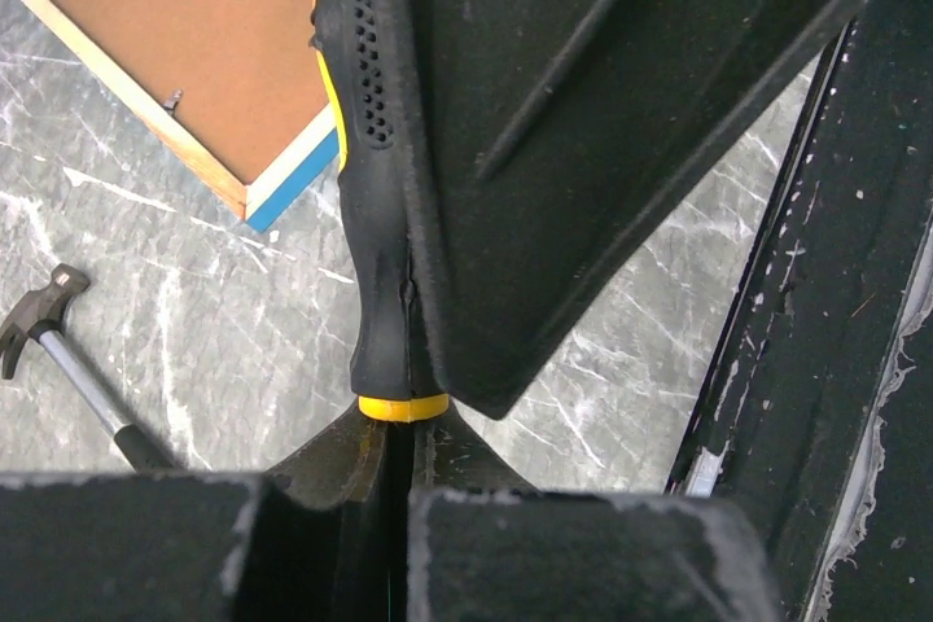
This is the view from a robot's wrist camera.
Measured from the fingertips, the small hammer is 31.1 centimeters away.
